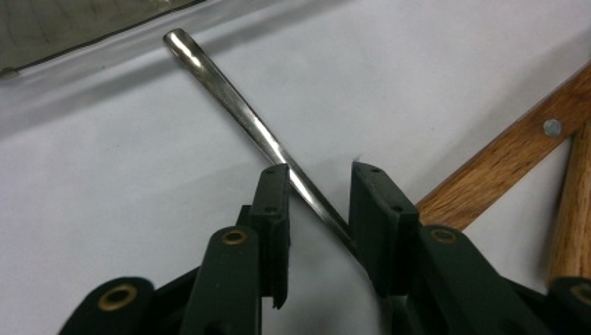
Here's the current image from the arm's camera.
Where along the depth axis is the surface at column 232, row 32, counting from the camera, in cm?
Approximately 12.7 cm
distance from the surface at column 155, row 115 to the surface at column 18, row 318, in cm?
Approximately 8.2 cm
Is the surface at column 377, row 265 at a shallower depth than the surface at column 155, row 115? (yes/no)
Yes
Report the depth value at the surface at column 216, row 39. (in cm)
Approximately 12.6 cm
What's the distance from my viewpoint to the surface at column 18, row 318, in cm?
Approximately 10.1 cm
